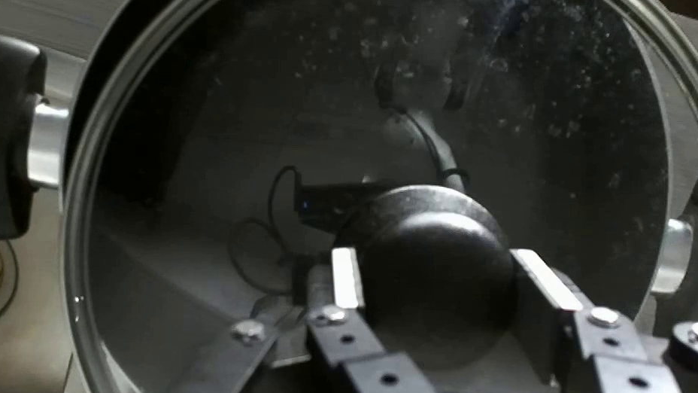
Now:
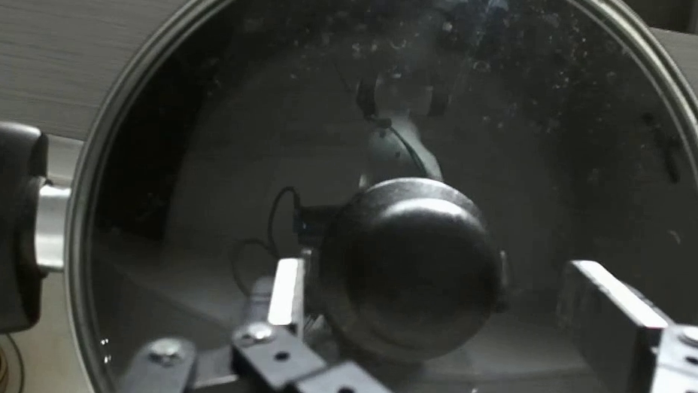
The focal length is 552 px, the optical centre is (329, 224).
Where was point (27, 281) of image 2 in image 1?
[18, 193]
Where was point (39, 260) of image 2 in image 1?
[31, 175]
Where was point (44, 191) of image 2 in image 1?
[39, 109]
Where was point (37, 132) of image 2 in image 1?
[36, 51]
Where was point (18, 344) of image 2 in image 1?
[14, 248]
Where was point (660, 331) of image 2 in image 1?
[573, 313]
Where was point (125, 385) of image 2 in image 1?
on the gripper
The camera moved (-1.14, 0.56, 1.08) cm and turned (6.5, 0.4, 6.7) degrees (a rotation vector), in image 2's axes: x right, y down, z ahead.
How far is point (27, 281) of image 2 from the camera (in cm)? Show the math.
In image 1: (18, 193)
Lens distortion: small
Without the rotation = (18, 193) rotated by (-6.5, -0.4, -6.7) degrees = (14, 293)
Disparity in x = 14 − 27 = -13 px
Pixels from centre = 14 − 329 = -315 px
Depth = (focal length × move right − pixels from centre × move ahead) ÷ disparity = (552 × (-1.14) − (-315) × 1.08) ÷ (-13) = (-629.28 − (-340.2)) ÷ (-13) = -289.08 ÷ (-13) = 22.2 cm
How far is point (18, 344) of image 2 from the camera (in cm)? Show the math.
In image 1: (14, 248)
Lens distortion: small
Without the rotation = (14, 248) rotated by (-6.5, -0.4, -6.7) degrees = (13, 349)
Disparity in x = 13 − 18 = -5 px, too small to triangulate
Depth by eye ≈ 48.3 cm
